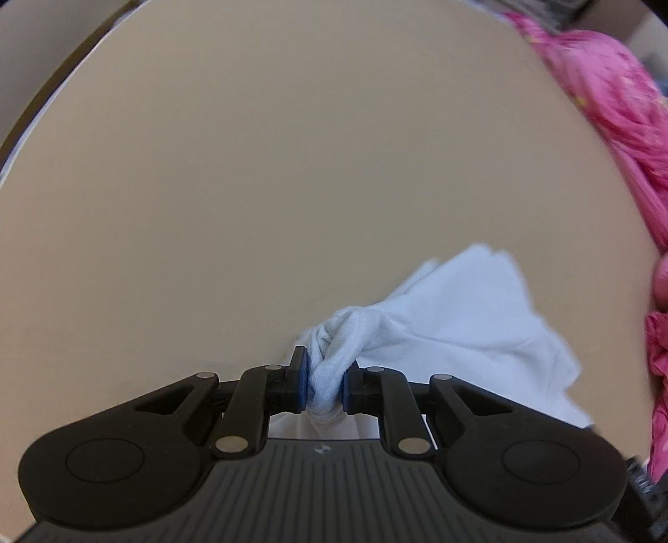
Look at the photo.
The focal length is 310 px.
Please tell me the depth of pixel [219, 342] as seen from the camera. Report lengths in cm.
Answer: Around 28.5 centimeters.
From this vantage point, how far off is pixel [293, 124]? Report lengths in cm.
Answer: Around 38.5 centimeters.
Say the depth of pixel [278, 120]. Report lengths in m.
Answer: It's about 0.383 meters away.
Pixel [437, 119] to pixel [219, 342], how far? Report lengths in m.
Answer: Roughly 0.470 meters.
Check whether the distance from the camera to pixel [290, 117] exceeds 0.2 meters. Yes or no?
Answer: Yes.
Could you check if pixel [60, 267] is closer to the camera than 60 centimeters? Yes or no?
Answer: Yes.
